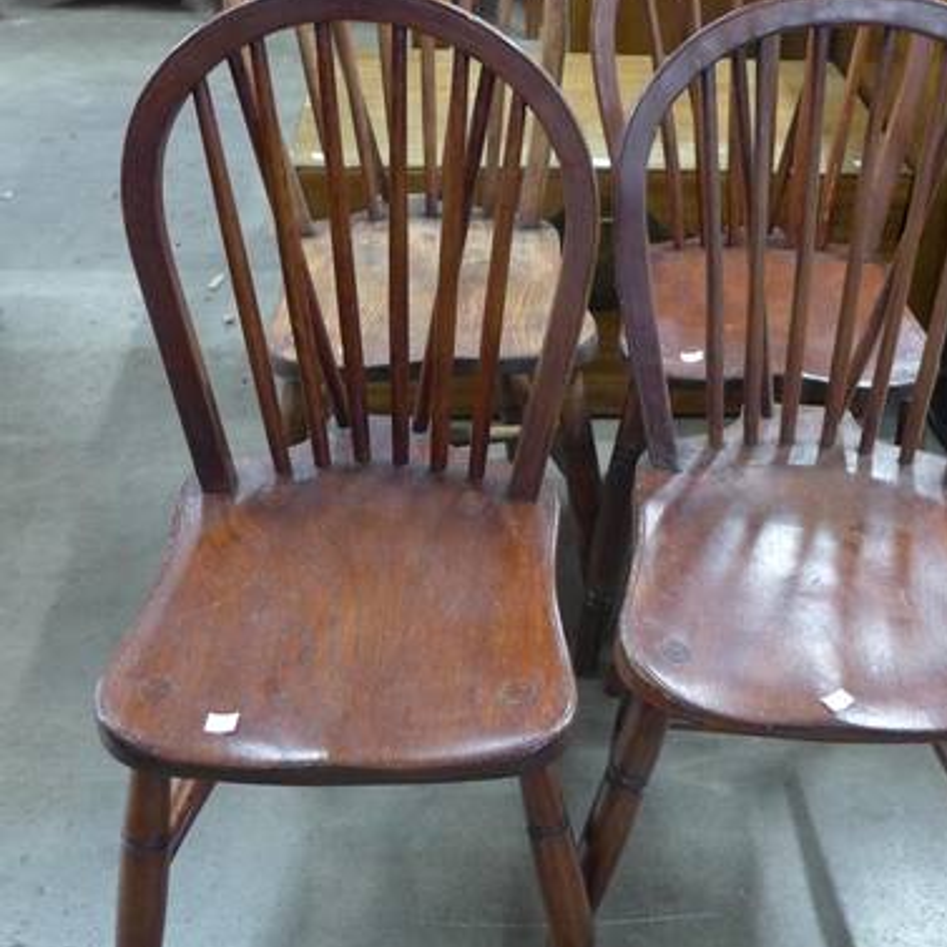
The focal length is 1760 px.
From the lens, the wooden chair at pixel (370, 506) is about 1.62 meters away.
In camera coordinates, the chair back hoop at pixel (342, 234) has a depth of 1.53 meters.
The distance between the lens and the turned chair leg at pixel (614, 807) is 1.56 meters.
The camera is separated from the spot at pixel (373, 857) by 1.82 meters.
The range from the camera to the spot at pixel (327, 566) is 1.55 meters.
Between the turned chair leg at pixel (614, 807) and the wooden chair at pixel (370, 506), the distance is 0.35 meters.
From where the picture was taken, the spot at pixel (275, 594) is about 1.52 meters away.
